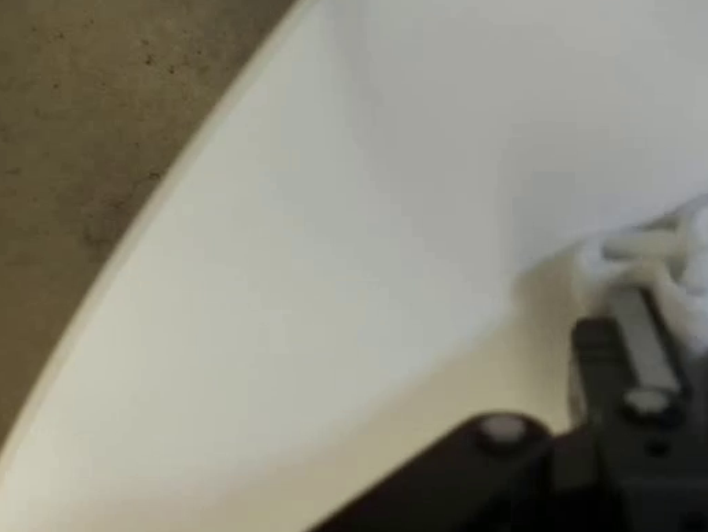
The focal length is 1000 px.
the surface at (540,365) distance to camera	18.3 cm
the surface at (493,509) camera distance	10.8 cm
which nearer the surface at (95,303) vs the surface at (52,55)	The surface at (95,303)
distance from the surface at (577,178) to the surface at (117,229)	85.4 cm
